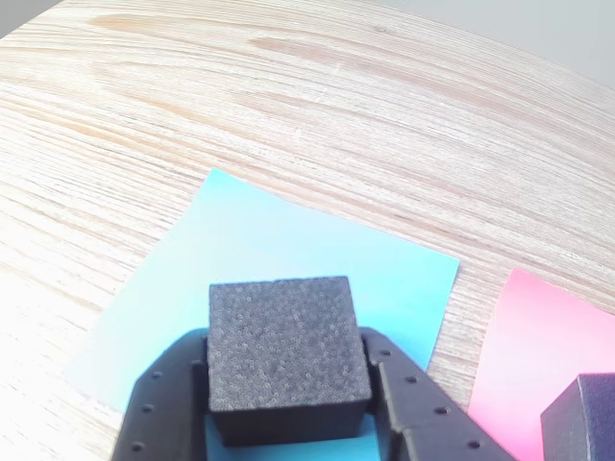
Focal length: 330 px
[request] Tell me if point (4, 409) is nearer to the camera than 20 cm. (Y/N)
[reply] Y.
